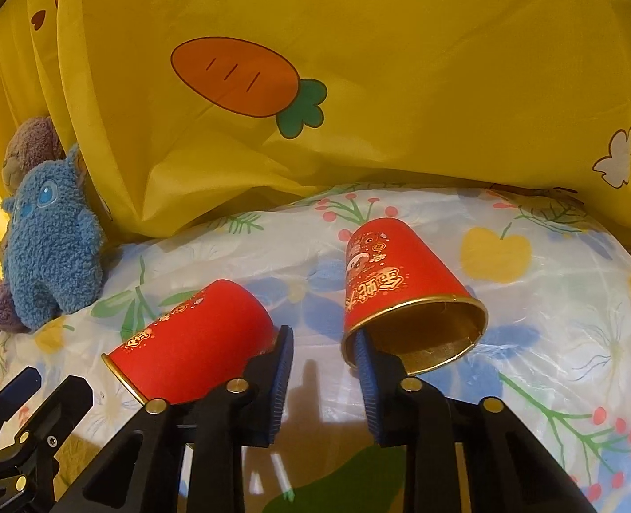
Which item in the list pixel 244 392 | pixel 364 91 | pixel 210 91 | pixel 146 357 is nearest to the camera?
pixel 244 392

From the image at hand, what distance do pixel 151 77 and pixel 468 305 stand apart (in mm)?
317

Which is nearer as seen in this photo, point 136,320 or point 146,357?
point 146,357

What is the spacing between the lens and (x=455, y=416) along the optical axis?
0.218 feet

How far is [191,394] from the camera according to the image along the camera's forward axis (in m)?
0.097

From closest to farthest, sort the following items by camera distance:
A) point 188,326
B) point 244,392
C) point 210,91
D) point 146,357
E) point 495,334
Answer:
point 244,392 < point 146,357 < point 188,326 < point 495,334 < point 210,91

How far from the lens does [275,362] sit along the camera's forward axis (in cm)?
9.2

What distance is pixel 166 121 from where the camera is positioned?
0.218 metres

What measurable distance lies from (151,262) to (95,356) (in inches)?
4.57

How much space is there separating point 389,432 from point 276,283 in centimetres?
15.6

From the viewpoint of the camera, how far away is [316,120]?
23.6cm

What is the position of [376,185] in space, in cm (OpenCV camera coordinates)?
(5.9, -6.9, 25.6)

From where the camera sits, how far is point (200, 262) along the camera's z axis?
234 mm

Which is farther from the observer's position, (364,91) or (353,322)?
(364,91)

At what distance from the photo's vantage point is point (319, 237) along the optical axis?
0.733 ft

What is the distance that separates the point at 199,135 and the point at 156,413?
0.848 ft

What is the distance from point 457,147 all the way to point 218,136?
0.747 feet

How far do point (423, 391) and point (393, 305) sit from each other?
0.042m

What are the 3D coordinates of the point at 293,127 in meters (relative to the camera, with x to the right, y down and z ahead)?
(-0.022, -0.128, 0.249)

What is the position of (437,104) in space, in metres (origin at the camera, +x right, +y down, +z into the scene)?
(0.091, -0.116, 0.169)

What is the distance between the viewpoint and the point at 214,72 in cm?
21.2

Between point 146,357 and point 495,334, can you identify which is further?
point 495,334

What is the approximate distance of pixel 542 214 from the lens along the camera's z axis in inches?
7.41
